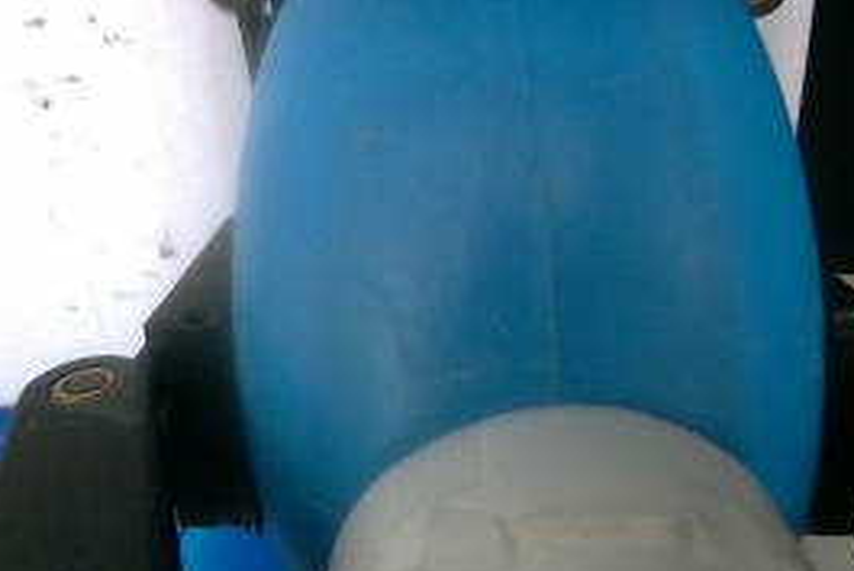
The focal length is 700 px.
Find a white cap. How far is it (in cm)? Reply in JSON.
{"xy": [572, 511], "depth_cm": 5.0}
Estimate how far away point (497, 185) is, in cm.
6.4
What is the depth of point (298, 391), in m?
0.067
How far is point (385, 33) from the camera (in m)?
0.069
